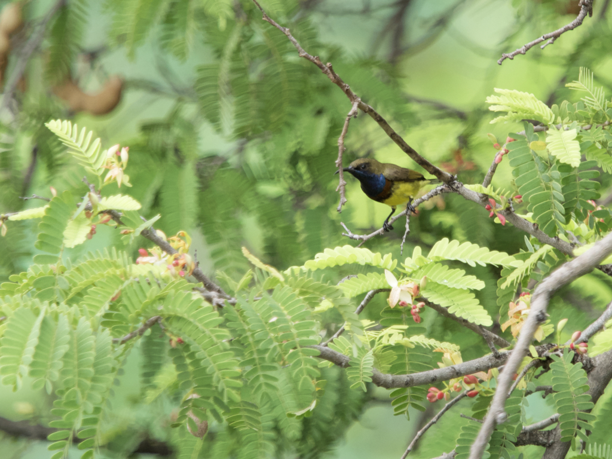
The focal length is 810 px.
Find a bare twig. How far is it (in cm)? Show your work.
Pixel: (340, 153)
Edge pixels: (338, 210), (355, 100)
Apparent size = sqrt((355 - 338)^2 + (210 - 100)^2) = 111 px
Actual size: about 10.7 cm
Depth = focal length * actual size / apparent size = 810 * 10.7 / 111 = 78.1 cm
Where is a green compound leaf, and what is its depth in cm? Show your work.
Pixel: (349, 259)
Edge pixels: (303, 265), (395, 260)
Apparent size = sqrt((395 - 303)^2 + (265 - 260)^2) = 92 px
Actual size: about 9.2 cm
Depth = focal length * actual size / apparent size = 810 * 9.2 / 92 = 81.0 cm
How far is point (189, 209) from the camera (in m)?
1.151
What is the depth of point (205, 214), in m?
1.192
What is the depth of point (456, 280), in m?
0.793
